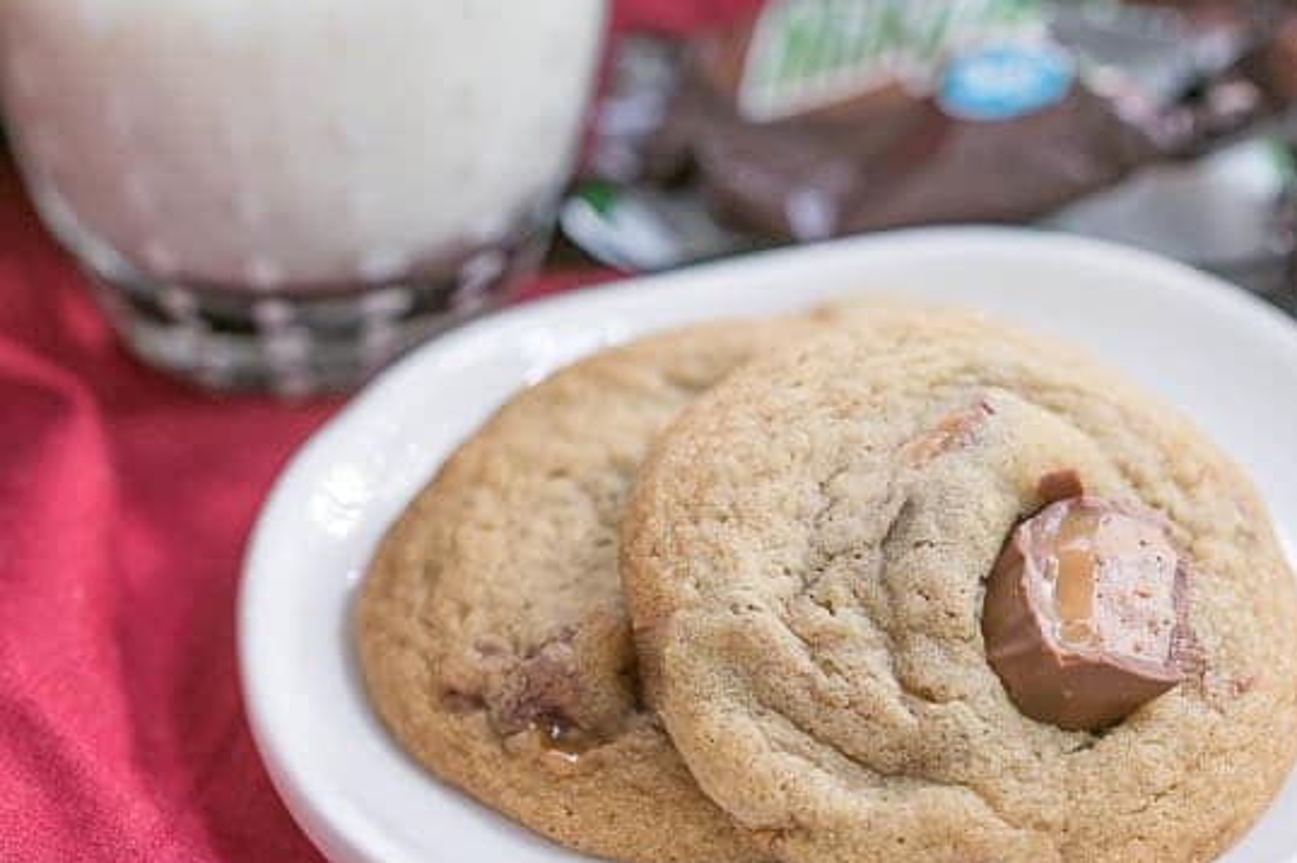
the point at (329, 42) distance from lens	0.462 meters.
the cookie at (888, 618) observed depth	0.400 meters.
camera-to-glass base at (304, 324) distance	0.492 meters.
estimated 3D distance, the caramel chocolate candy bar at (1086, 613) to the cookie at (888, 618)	0.020 meters.
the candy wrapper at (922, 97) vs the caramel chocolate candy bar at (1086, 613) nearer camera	The caramel chocolate candy bar.
